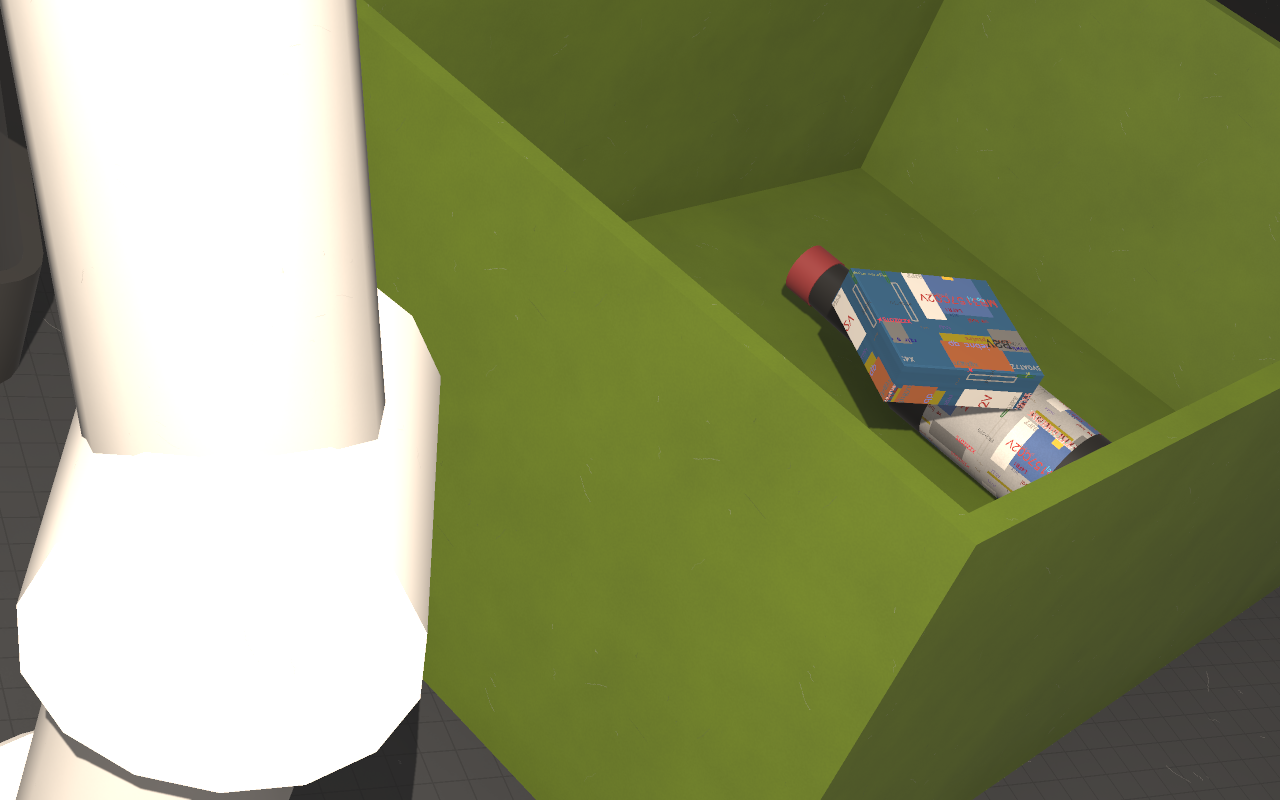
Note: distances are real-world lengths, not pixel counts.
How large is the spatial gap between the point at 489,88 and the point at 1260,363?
0.496 meters

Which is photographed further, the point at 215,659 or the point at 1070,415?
the point at 1070,415

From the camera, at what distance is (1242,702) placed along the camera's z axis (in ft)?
3.204

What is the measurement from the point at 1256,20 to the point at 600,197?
3927 millimetres

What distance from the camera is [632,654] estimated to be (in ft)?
2.298

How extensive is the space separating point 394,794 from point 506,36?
38.4cm

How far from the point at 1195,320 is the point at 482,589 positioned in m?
0.589

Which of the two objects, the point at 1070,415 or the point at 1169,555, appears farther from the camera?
the point at 1070,415

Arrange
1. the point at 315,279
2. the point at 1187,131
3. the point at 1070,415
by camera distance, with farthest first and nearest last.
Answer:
the point at 1187,131, the point at 1070,415, the point at 315,279

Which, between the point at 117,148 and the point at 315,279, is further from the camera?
the point at 315,279

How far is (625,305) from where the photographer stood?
0.666 m

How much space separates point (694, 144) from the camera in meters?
1.128

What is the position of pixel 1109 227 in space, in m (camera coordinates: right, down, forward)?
(0.286, -0.105, 1.193)

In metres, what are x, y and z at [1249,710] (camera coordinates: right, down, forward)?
(0.303, 0.154, 0.973)

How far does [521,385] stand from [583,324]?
0.041m

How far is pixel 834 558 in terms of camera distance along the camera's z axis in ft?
2.067

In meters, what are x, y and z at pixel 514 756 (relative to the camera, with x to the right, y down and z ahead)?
(-0.048, 0.138, 0.755)

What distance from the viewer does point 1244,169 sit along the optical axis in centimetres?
112.9

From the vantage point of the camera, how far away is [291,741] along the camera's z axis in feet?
1.667

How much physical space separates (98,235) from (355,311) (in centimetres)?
6.6

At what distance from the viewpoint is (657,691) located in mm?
696

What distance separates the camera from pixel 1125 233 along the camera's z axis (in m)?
1.187

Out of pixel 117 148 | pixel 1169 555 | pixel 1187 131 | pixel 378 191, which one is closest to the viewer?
pixel 117 148
